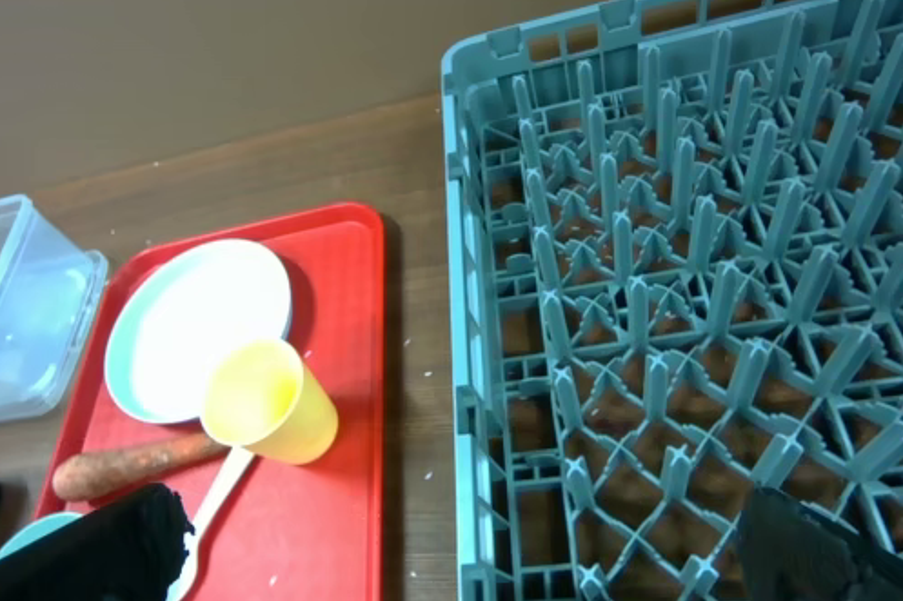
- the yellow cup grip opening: 92 mm
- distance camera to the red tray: 417 mm
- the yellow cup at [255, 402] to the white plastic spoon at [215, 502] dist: 89 mm
